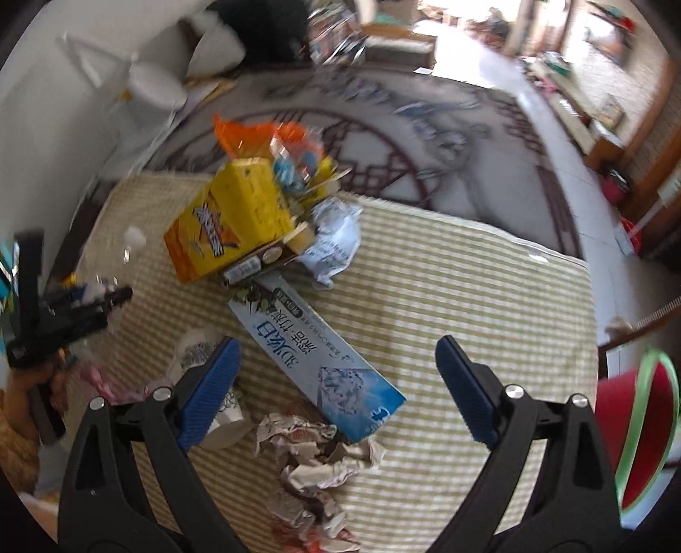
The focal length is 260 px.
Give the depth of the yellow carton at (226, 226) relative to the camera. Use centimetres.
The yellow carton at (226, 226) sits about 16.5 centimetres away.
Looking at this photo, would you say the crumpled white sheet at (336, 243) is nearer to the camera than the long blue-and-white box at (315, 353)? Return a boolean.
false
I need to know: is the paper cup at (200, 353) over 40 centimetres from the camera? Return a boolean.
false
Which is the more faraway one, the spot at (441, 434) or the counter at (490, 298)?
It's the counter at (490, 298).
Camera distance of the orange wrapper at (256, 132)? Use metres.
0.201 metres from the camera.
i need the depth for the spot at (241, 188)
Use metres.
0.153 metres or so.
